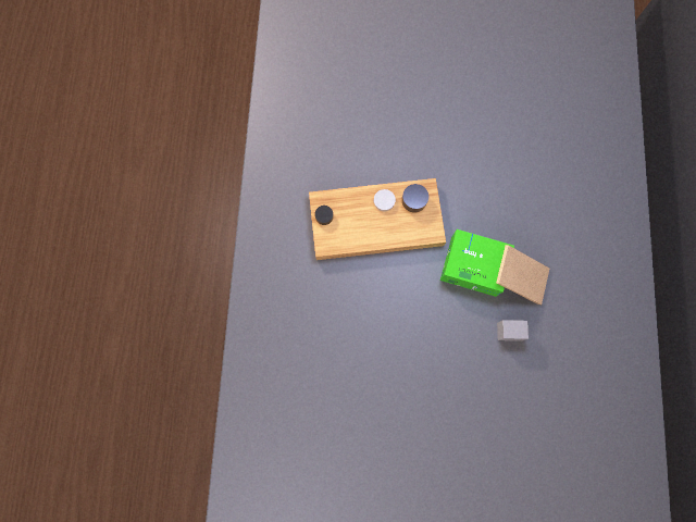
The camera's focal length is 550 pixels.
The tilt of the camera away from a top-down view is 13 degrees.
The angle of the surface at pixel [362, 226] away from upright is 90 degrees.
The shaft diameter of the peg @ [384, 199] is 3.3cm.
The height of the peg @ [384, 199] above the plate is 0.8cm.
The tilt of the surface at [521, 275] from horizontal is 33 degrees.
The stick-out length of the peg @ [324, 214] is 1.2cm.
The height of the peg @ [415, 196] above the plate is 1.9cm.
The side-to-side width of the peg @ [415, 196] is 4.0cm.
